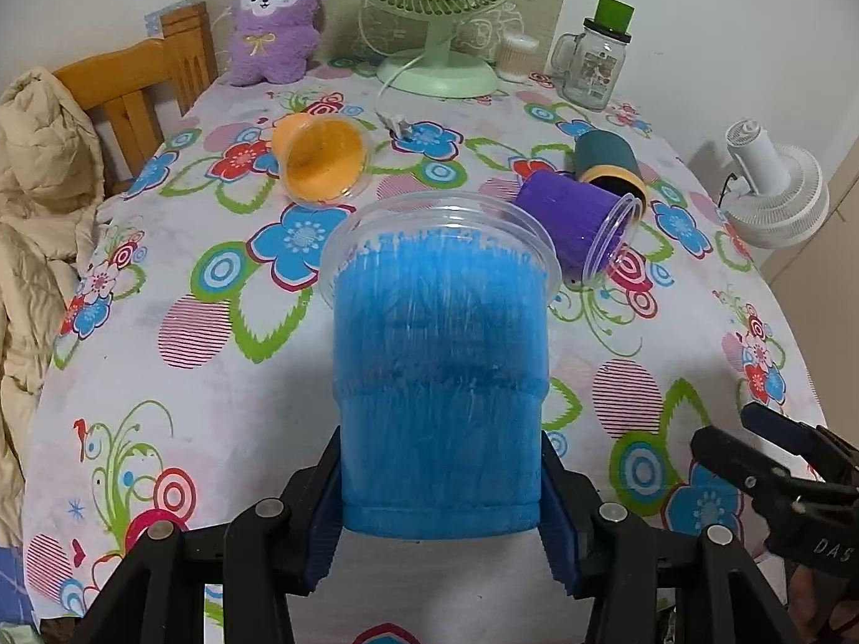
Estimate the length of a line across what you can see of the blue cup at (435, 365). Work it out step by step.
True span ≈ 5.4 cm
Endpoints: (333, 370), (548, 360)
Apparent span = √((548 − 333)² + (370 − 360)²) = 215 px
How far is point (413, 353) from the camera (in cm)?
8.2
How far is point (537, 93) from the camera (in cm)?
47.0
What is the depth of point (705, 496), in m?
0.193
